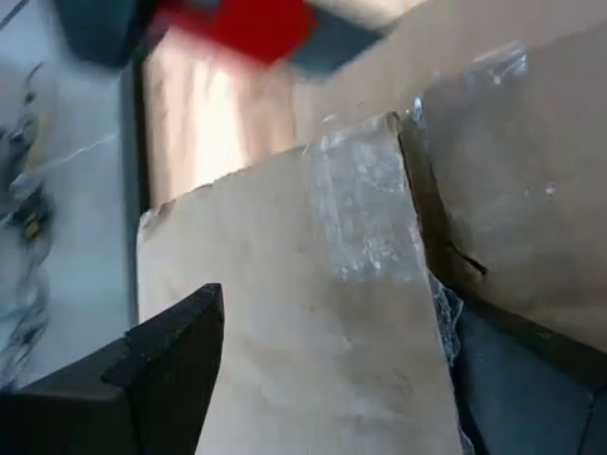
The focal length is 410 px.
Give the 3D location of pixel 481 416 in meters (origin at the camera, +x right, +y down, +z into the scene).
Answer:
(0.038, 0.040, 0.086)

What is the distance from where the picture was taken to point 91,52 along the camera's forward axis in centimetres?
8.3

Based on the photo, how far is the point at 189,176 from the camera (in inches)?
13.25

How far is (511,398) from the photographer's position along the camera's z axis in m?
0.076

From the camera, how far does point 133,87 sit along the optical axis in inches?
14.99

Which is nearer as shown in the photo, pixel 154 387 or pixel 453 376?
pixel 154 387

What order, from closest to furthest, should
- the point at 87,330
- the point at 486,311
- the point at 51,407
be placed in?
the point at 51,407, the point at 486,311, the point at 87,330

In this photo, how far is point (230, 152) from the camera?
31.4 centimetres

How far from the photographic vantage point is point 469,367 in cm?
9.0

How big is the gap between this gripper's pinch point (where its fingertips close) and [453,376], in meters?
0.034

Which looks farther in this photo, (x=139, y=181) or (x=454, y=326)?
(x=139, y=181)

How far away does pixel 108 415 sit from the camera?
0.168ft

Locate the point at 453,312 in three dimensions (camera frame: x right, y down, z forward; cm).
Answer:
(3.5, 2.0, 9.7)

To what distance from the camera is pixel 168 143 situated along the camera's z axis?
35.6 cm

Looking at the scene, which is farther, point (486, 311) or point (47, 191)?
point (47, 191)

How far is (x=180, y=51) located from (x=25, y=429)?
380 mm

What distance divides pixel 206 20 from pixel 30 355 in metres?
2.494

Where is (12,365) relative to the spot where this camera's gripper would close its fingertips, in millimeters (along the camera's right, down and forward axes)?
(-1535, 706, 1976)

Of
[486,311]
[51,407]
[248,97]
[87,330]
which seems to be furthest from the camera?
[87,330]

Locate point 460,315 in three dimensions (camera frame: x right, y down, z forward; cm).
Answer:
(3.6, 2.0, 9.4)

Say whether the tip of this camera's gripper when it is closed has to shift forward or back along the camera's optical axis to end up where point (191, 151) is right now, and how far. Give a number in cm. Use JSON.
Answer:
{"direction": "forward", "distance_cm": 22.9}

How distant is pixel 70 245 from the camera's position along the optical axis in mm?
1981

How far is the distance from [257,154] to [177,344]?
0.782ft

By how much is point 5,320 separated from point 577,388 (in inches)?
105.77

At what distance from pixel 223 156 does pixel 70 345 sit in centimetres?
197.3

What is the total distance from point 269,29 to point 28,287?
2515 mm

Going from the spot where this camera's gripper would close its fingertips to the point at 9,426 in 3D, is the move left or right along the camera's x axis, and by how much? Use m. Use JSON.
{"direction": "left", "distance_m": 0.034}
